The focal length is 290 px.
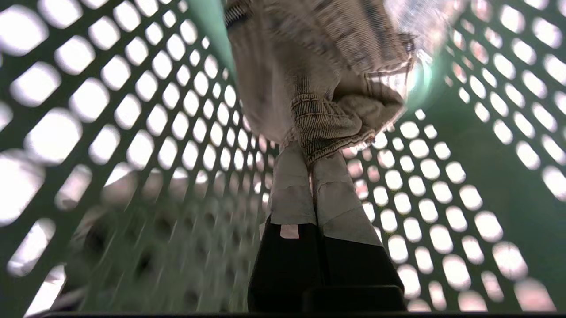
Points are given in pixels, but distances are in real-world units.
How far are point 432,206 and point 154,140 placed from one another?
0.25 metres

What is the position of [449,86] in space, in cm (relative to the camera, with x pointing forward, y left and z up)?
(29.6, -17.4, 7.8)

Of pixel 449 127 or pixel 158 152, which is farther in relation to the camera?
pixel 449 127

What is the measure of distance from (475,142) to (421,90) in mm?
91

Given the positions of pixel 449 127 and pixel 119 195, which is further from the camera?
pixel 449 127

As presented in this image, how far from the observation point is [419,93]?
12.86 inches

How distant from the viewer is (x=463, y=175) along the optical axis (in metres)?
0.26

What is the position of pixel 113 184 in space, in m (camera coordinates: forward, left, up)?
(0.156, 0.095, -0.013)

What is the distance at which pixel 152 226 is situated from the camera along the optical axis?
175mm

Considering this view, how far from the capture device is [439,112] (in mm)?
303

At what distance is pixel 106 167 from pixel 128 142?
2.4 cm

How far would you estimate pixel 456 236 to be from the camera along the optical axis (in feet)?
0.80

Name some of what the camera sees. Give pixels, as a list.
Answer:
- grey-green garment [318,79]

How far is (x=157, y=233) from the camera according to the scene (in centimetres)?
17.7

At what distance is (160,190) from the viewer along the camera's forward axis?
0.616ft

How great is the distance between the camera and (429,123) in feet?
1.01

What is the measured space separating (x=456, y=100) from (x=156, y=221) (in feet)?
0.98
